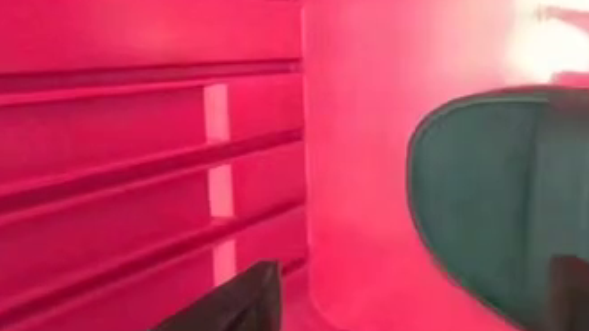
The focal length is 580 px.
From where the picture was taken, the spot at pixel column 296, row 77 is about 263 mm away.
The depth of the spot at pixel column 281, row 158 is 261 mm.
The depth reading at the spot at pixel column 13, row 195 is 167 mm.
